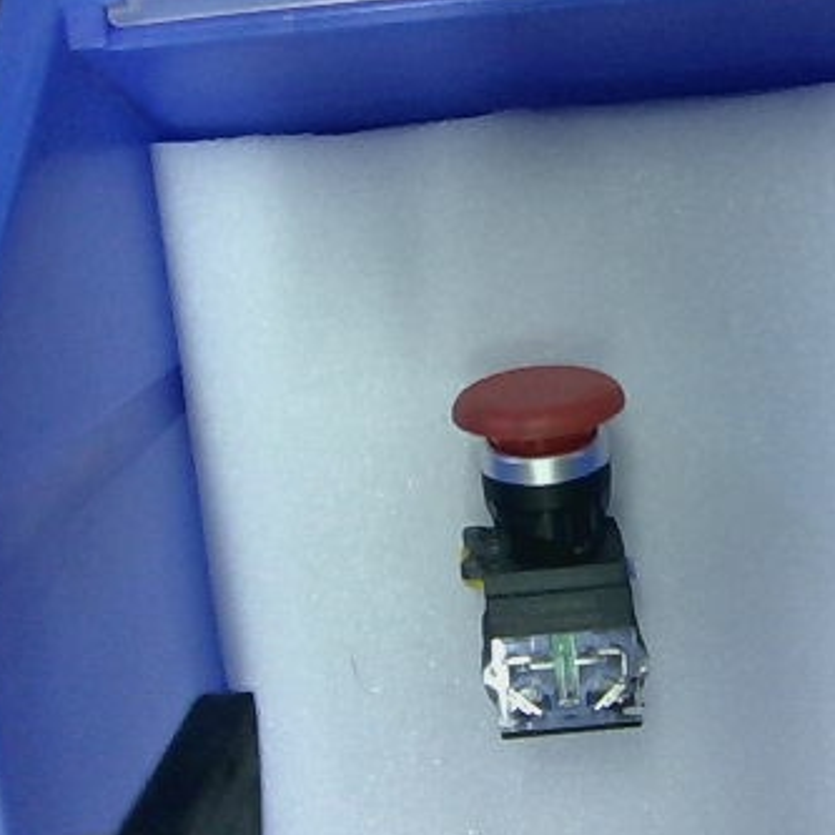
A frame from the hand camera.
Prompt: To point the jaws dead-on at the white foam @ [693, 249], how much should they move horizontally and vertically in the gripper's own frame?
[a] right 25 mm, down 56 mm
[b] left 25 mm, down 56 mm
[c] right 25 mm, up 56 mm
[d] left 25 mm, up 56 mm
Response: [c] right 25 mm, up 56 mm

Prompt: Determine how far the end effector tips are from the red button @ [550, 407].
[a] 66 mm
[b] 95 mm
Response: [b] 95 mm

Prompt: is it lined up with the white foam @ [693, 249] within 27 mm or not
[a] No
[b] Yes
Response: [a] No

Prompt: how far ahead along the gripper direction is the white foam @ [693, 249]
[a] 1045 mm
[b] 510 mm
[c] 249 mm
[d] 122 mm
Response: [d] 122 mm

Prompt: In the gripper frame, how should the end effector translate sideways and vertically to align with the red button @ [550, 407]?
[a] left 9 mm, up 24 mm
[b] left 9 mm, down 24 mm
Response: [a] left 9 mm, up 24 mm

